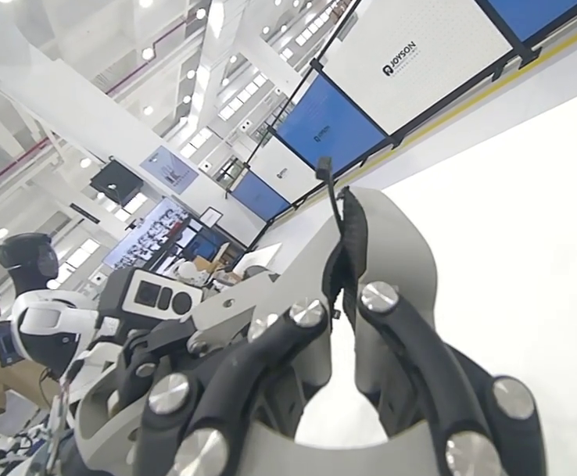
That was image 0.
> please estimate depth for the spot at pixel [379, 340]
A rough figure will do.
8 centimeters
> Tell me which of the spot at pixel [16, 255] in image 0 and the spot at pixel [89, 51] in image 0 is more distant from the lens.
The spot at pixel [89, 51] in image 0
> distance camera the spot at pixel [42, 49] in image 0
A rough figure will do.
447 centimeters
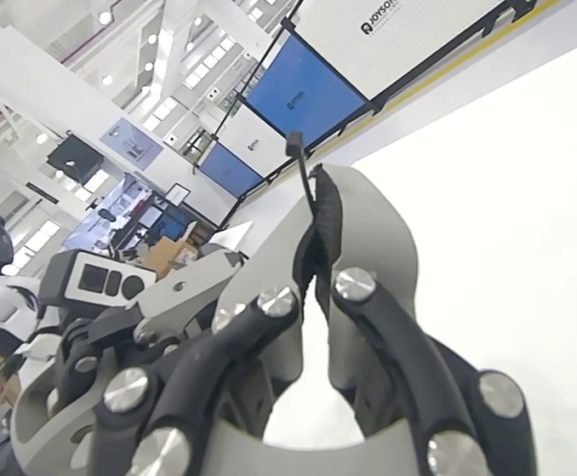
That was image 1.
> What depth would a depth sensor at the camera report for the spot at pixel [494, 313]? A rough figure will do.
26 centimeters
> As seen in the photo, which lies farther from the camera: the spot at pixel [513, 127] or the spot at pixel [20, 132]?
The spot at pixel [20, 132]
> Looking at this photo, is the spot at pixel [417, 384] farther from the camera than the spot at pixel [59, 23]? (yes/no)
No
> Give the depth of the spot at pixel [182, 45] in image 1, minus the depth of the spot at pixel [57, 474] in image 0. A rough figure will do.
568 centimeters
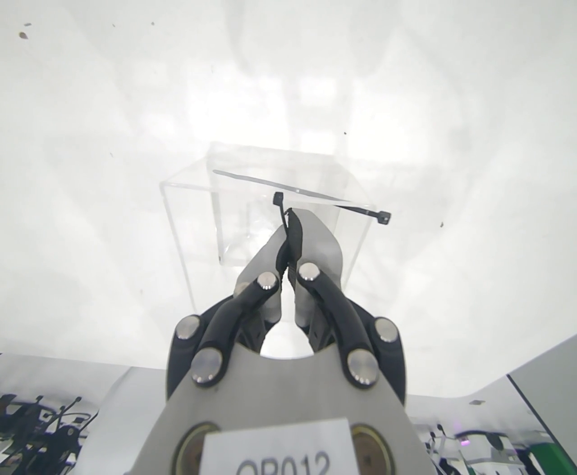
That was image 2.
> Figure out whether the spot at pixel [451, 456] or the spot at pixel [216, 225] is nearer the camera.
The spot at pixel [216, 225]
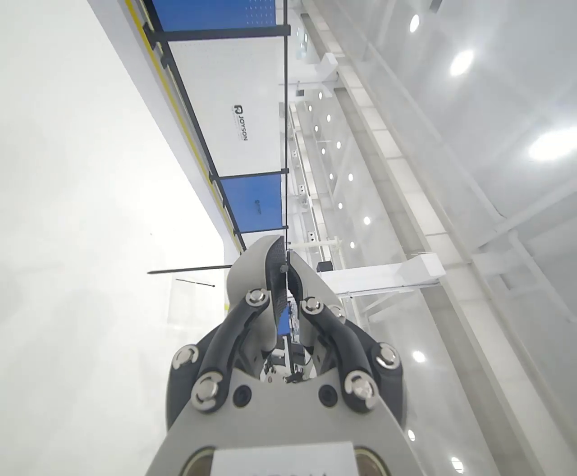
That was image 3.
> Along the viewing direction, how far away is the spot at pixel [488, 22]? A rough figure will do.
203 centimeters
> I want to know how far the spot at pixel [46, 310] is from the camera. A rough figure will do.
18 centimeters
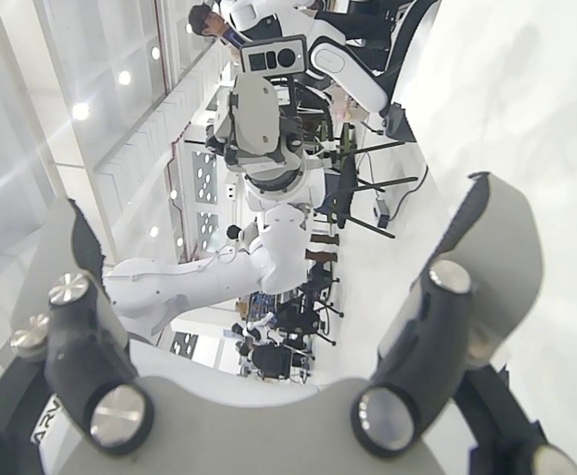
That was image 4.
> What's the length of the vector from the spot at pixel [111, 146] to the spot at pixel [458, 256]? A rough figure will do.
460 centimeters
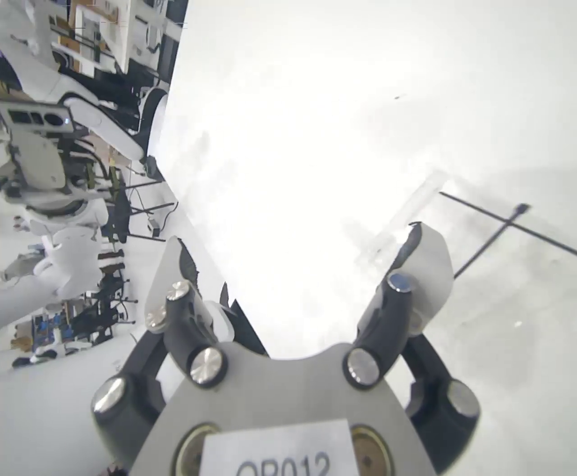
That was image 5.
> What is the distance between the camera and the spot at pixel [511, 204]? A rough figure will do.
14 centimeters
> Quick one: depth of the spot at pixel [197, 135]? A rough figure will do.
43 centimeters
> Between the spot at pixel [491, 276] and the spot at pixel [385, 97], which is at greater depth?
The spot at pixel [385, 97]
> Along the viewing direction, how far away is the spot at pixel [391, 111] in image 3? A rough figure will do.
343 centimeters
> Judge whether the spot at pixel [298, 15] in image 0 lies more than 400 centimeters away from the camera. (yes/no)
Yes
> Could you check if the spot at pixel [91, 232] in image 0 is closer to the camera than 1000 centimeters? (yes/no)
Yes
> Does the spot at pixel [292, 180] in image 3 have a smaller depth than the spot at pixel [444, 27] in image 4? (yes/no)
No
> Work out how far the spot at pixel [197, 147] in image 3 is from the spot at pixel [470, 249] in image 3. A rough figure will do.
311 centimeters
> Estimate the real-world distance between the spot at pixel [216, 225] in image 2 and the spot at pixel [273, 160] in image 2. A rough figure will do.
7 centimeters
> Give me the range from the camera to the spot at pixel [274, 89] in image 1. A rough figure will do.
340 centimeters
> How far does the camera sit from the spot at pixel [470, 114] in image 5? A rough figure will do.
15 centimeters
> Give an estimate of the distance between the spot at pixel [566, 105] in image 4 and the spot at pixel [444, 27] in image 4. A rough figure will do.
26 centimeters
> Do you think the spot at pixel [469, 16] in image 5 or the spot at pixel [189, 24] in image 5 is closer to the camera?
The spot at pixel [469, 16] in image 5
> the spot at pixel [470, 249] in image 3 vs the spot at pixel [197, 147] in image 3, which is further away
The spot at pixel [470, 249] in image 3
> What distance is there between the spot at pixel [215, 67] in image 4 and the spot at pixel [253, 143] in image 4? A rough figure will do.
555 centimeters
